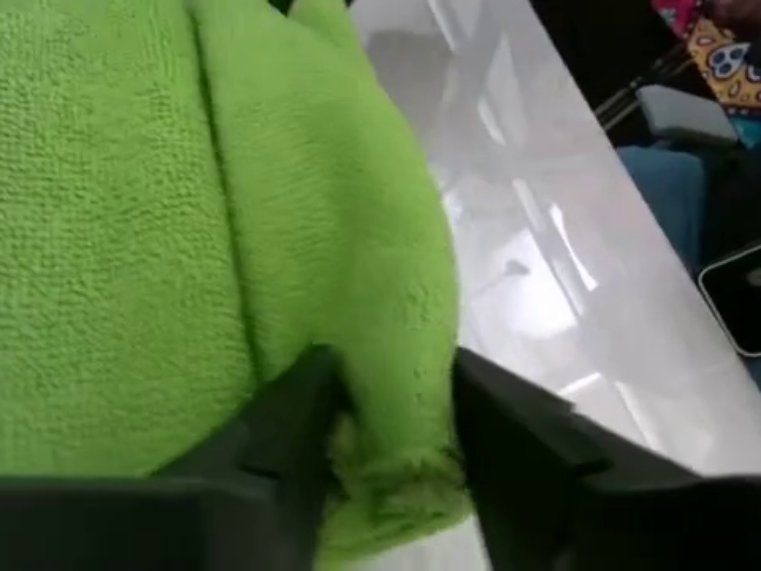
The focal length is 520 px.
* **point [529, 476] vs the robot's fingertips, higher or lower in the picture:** Lower
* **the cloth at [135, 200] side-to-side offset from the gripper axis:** Left 52 millimetres
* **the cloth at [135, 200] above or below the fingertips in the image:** Above
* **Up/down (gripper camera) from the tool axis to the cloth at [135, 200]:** Up
